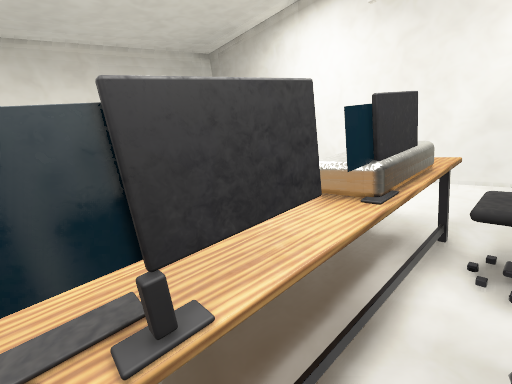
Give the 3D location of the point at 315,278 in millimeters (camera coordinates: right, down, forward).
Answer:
(493, 717, 2146)

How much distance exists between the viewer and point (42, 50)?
534.9 centimetres

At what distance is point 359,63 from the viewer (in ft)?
15.106

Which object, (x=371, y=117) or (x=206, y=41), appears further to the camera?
(x=206, y=41)

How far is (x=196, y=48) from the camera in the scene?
23.473ft

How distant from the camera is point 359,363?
4.477 ft

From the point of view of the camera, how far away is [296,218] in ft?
4.482

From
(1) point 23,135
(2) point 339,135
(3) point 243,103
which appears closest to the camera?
(1) point 23,135

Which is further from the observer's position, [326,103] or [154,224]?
[326,103]

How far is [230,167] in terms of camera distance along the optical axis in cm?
75.6

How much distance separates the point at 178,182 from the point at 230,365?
1287mm

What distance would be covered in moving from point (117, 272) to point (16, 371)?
18.07 inches

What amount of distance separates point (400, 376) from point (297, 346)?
52.9cm

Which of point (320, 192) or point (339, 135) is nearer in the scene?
point (320, 192)

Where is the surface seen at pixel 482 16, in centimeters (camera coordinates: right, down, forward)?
(290.7, -225.2, 332.2)

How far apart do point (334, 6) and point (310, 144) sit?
500.7 cm

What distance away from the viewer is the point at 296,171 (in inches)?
37.32

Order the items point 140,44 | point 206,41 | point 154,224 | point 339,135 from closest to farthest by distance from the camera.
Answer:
point 154,224
point 339,135
point 140,44
point 206,41

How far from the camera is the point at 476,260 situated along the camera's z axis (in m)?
2.079

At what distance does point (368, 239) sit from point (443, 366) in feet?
4.770

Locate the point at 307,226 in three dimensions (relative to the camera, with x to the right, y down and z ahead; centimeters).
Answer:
(24.7, 16.6, 124.3)

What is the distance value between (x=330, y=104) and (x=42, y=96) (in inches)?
235.42

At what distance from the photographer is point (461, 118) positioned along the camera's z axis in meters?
3.745
